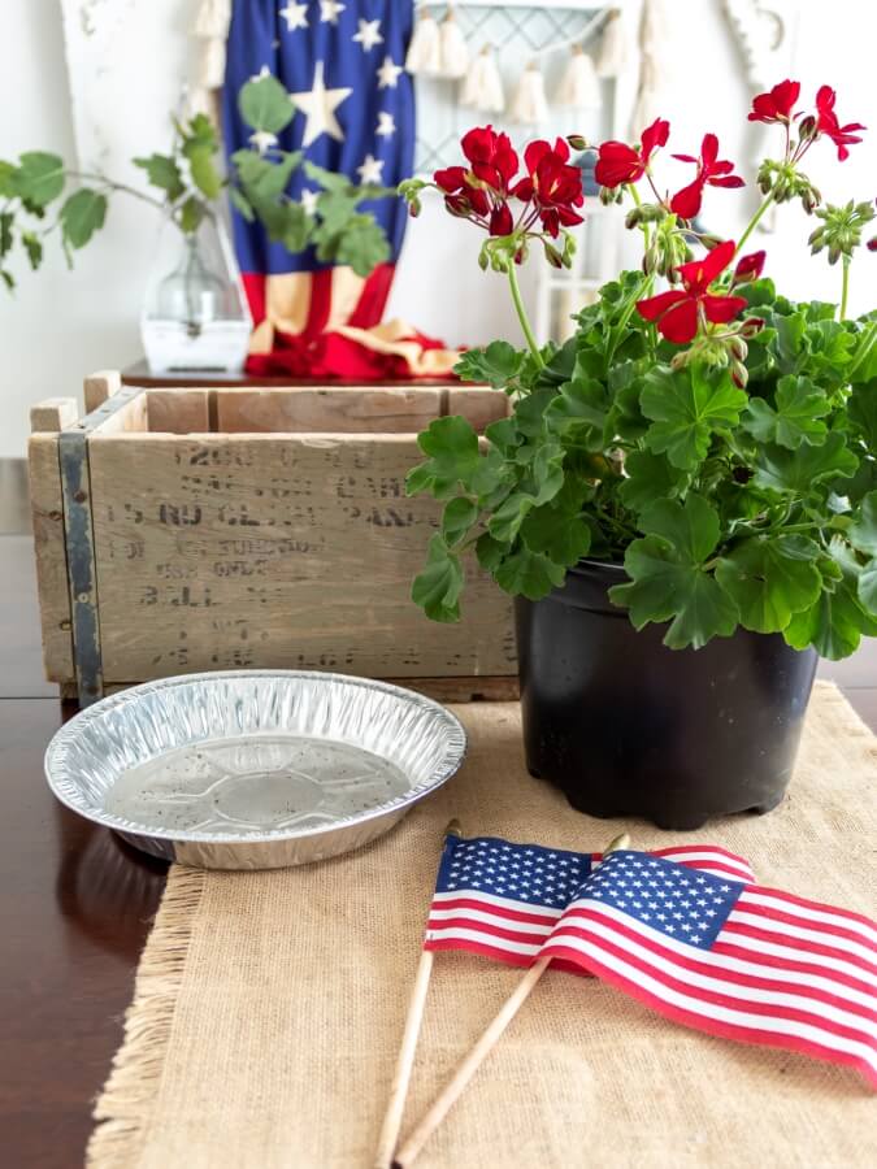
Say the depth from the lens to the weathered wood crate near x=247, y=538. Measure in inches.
It's roughly 43.1 inches from the lens.
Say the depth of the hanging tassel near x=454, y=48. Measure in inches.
It's roughly 96.8 inches from the lens.
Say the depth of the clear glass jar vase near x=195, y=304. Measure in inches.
It's roughly 97.5 inches from the lens.
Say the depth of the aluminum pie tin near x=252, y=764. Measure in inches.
It's roughly 39.8 inches from the lens.
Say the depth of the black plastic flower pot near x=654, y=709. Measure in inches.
It's roughly 37.2 inches from the lens.
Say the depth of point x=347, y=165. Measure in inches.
It's roughly 99.9 inches from the lens.
